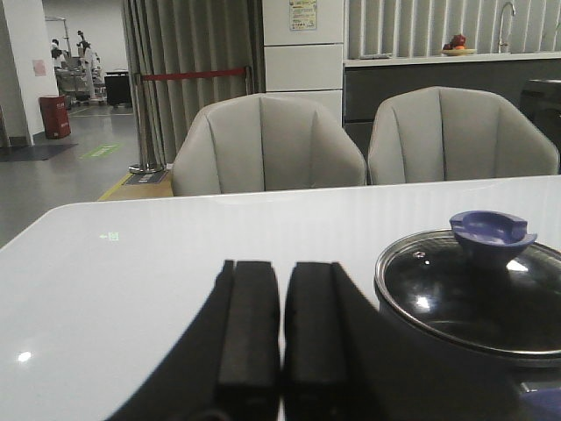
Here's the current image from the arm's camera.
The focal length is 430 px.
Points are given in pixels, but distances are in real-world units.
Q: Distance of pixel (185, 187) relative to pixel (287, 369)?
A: Roughly 0.930 meters.
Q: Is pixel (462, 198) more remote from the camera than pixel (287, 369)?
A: Yes.
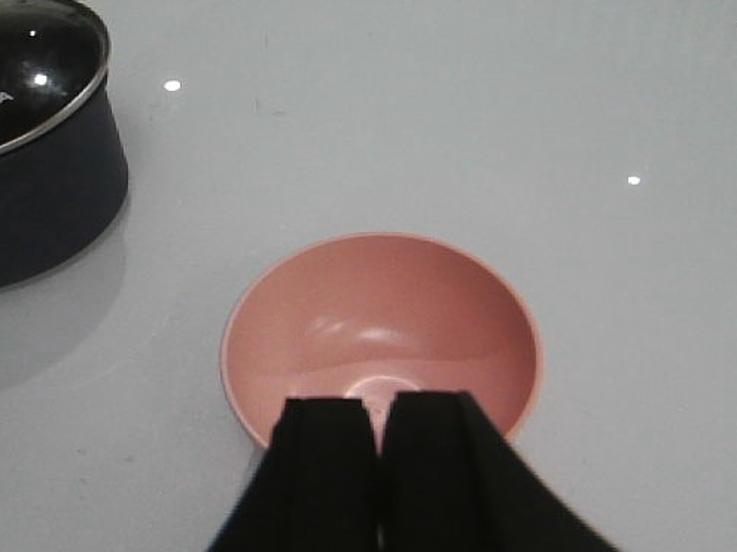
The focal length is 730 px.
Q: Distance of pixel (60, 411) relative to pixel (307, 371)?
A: Roughly 0.125 meters.
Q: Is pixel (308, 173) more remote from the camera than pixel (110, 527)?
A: Yes.
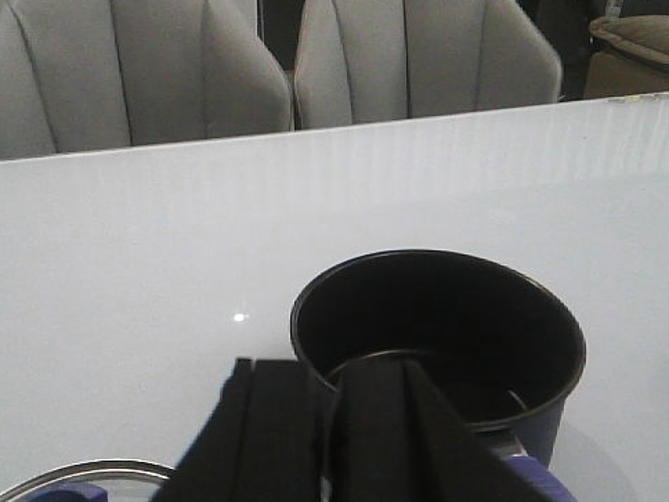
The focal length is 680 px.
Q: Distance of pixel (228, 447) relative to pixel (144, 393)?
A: Roughly 0.422 meters.
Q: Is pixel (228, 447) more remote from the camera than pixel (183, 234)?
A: No.
